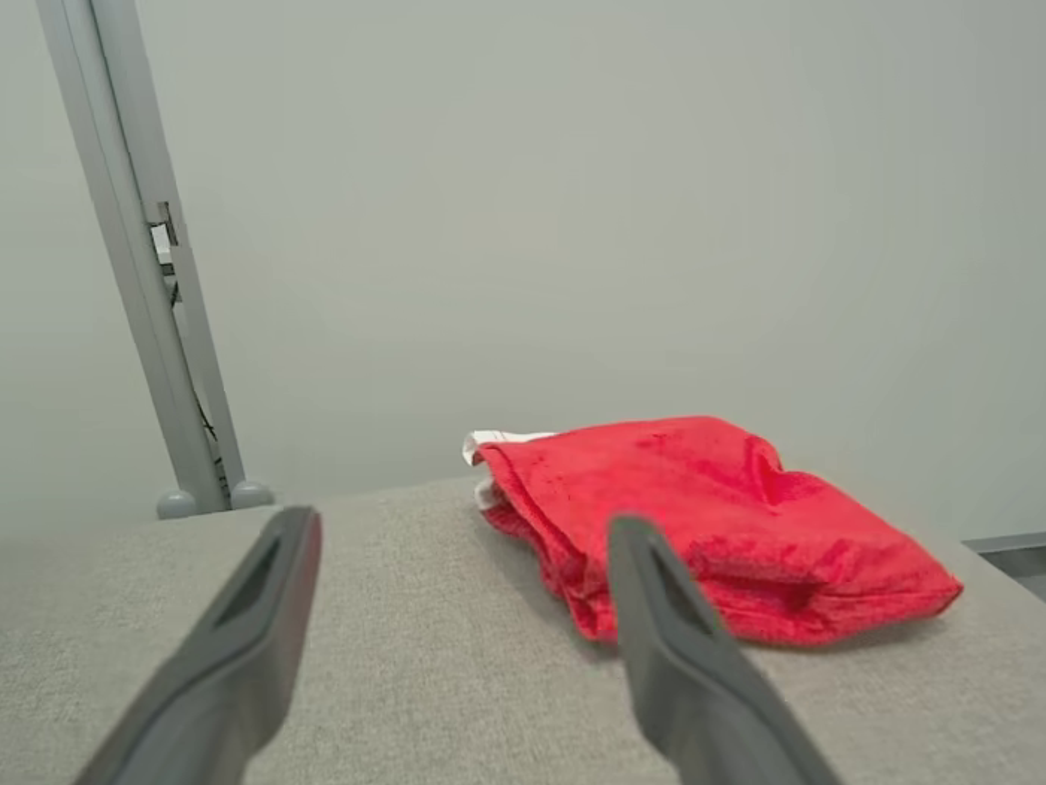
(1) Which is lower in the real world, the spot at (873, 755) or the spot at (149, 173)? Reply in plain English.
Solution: It's the spot at (873, 755).
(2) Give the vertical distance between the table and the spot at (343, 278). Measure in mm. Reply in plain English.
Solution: It's 72 millimetres up.
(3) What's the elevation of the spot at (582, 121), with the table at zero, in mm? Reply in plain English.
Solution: Its height is 180 millimetres.
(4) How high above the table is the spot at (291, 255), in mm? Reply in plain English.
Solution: Its height is 94 millimetres.
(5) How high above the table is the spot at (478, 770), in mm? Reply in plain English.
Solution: It's 0 millimetres up.
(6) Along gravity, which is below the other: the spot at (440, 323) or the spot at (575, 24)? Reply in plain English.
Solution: The spot at (440, 323) is lower.
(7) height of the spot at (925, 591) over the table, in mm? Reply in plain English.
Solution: It's 17 millimetres up.
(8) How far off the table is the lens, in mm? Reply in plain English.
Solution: The camera is at 186 millimetres.
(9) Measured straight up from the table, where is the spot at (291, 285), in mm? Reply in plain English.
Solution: It's 70 millimetres up.
